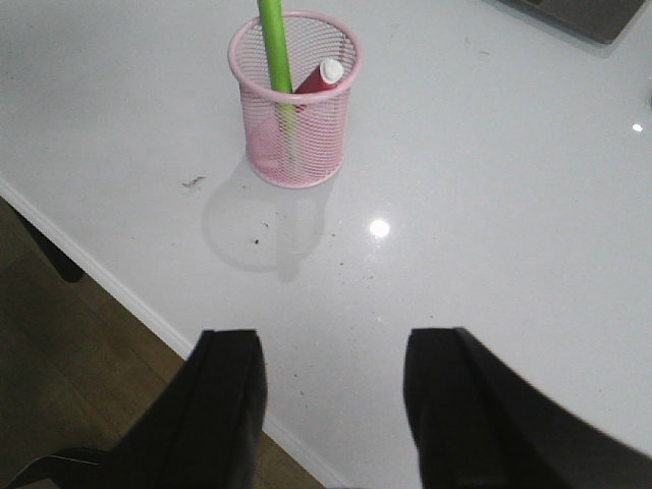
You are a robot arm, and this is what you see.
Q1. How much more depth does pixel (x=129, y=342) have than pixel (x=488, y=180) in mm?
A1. 729

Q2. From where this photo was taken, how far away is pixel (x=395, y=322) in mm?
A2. 349

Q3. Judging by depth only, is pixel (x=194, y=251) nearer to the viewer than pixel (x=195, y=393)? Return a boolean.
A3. false

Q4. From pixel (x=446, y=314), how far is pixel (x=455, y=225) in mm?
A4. 76

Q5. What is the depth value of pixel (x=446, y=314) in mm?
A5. 354

